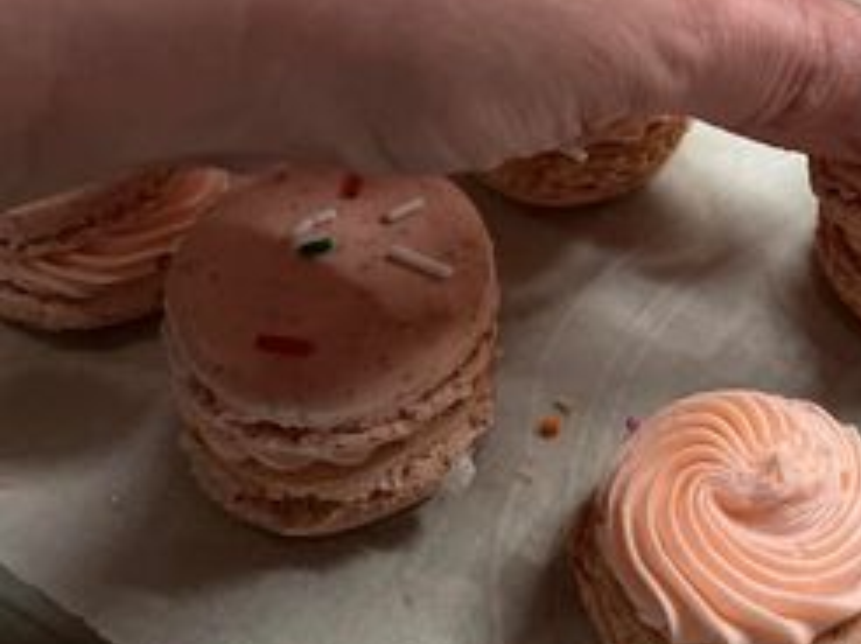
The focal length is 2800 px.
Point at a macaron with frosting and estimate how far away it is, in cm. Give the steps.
Location: (330, 344)
Endpoints: (267, 530), (393, 176)
Apparent size = sqrt((393 - 267)^2 + (530 - 176)^2) = 376 px
Real size ≈ 5.3 cm
Distance from the camera = focal length * real size / apparent size = 2800 * 5.3 / 376 = 39.5 cm
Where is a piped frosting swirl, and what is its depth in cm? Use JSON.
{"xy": [747, 523], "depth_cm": 38.2}
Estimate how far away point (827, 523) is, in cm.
38.3
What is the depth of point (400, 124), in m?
0.332
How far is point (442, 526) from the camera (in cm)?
39.9
